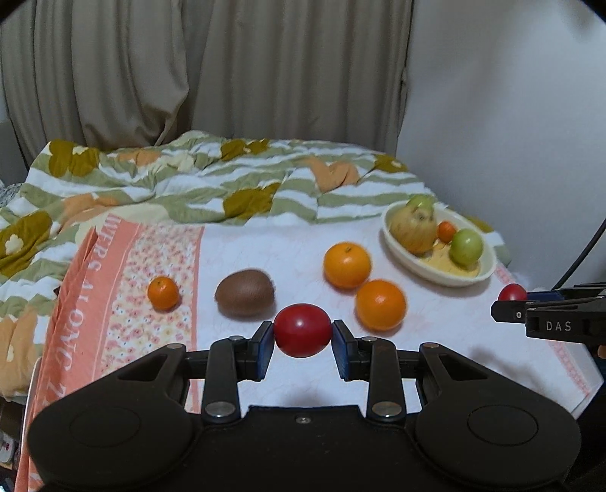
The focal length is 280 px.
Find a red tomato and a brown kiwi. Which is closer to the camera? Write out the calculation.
Red tomato: pixel (302, 327), depth ≈ 14.1 cm
Brown kiwi: pixel (245, 293), depth ≈ 28.1 cm
Compare the depths: 14.1 < 28.1
Answer: red tomato
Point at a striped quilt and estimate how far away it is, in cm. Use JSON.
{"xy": [199, 178], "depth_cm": 83.6}
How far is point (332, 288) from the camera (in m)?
0.340
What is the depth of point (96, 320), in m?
0.259
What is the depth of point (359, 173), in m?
1.031
